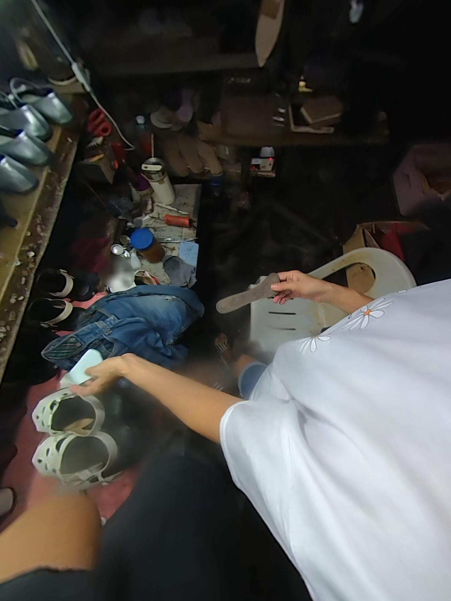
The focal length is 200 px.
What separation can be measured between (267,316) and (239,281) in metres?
0.621

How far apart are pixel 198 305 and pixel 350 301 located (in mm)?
532

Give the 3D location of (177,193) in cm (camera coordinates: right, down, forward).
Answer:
(-21.4, -48.0, 90.4)

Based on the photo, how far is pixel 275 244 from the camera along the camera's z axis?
145.1 cm

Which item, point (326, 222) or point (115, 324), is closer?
point (115, 324)

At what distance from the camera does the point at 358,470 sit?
9.3 centimetres

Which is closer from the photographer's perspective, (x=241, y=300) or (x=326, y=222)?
(x=241, y=300)

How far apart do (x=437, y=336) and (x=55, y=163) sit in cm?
85.4

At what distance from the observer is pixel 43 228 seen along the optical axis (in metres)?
0.540

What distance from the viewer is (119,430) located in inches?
18.83

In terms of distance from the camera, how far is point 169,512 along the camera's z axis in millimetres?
342

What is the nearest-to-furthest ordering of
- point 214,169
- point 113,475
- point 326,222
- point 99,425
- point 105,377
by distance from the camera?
point 105,377, point 99,425, point 113,475, point 214,169, point 326,222

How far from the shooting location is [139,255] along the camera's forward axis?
0.816 meters

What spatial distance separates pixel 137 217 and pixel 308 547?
1.027 m

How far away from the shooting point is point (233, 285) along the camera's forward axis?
1512 mm

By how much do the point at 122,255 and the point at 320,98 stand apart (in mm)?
924

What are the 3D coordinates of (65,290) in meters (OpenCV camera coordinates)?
(-0.529, -0.032, 0.665)

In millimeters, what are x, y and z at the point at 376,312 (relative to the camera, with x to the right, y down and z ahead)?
(167, 13, 223)

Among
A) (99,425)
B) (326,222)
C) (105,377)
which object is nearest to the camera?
(105,377)

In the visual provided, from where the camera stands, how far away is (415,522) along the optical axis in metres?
0.069

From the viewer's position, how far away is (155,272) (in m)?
0.811

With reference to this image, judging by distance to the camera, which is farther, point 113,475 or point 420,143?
point 420,143

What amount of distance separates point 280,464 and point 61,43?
3.311ft
